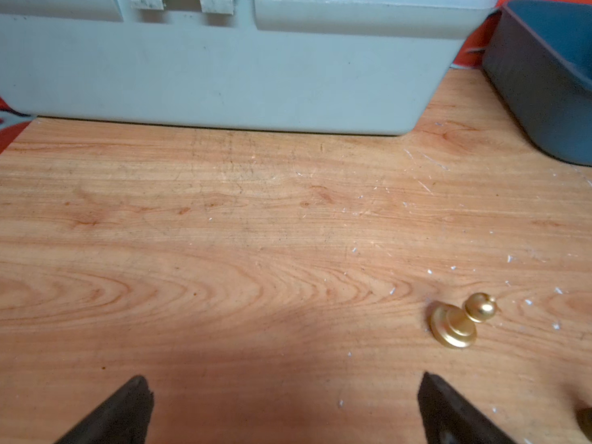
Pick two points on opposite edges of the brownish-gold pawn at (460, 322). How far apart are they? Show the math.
Physical size: about 3.4 cm
Edges: (432, 331), (495, 313)
Size in pixels = sqrt((495 - 432)^2 + (331 - 313)^2) = 66 px
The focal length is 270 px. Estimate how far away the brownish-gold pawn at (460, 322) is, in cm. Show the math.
Distance from the camera = focal length * physical size / size in pixels = 270 * 3.4 / 66 = 13.9 cm
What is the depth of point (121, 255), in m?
0.19
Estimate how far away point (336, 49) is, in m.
0.19
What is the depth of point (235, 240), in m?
0.20
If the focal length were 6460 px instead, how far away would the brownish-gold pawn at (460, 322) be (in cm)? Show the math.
Distance from the camera = focal length * physical size / size in pixels = 6460 * 3.4 / 66 = 332.8 cm
